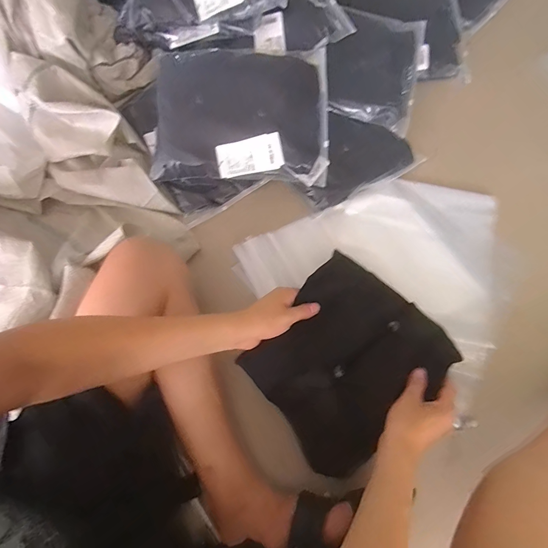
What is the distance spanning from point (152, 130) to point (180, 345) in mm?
510

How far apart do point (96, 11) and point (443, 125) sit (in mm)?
860

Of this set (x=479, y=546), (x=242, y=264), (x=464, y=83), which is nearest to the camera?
(x=479, y=546)

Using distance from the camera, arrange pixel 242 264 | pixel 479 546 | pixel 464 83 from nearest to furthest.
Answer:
pixel 479 546 < pixel 242 264 < pixel 464 83

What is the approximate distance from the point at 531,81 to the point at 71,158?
109.3 centimetres

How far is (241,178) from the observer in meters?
0.718

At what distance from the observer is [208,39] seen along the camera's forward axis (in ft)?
2.475

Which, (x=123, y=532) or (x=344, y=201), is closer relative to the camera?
(x=123, y=532)

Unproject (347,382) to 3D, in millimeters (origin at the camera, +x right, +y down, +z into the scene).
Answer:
(114, 168, 522)

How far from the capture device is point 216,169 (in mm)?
694

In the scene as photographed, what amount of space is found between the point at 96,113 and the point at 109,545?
730 mm

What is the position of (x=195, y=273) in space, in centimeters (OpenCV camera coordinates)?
(-15.9, 0.0, 68.0)

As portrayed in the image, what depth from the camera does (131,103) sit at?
2.564ft

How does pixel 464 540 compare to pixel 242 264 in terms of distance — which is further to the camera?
pixel 242 264

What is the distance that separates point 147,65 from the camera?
780 mm

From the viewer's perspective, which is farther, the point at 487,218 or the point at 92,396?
the point at 487,218

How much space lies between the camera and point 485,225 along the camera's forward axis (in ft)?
2.278

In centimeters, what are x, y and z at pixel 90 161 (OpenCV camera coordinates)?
(-39.6, -24.2, 72.5)

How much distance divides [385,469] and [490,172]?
753 mm

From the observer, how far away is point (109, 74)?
75.6cm

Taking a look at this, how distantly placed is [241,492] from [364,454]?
0.629ft

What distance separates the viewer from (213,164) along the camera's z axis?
68.9cm

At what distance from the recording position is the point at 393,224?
2.301 ft
